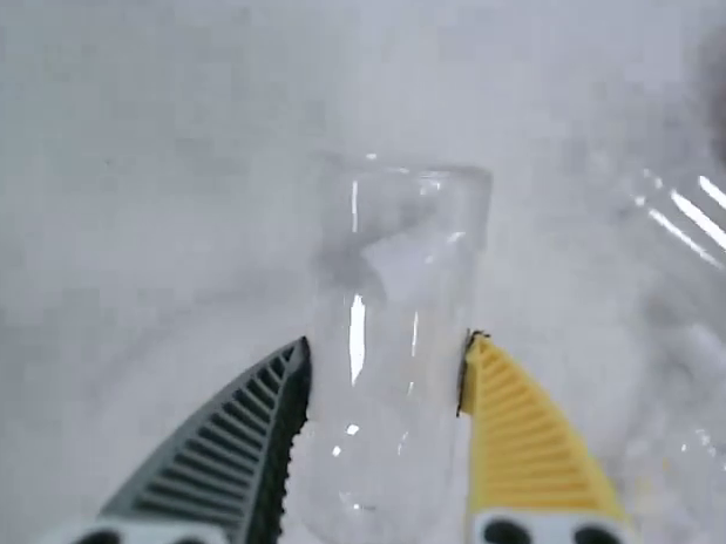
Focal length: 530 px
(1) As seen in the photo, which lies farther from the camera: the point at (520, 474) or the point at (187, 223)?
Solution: the point at (187, 223)
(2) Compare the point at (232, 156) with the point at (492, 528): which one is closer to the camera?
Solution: the point at (492, 528)
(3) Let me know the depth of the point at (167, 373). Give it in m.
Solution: 0.187 m
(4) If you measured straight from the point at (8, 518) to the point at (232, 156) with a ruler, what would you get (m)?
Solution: 0.150 m
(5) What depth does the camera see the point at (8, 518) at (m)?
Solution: 0.186 m
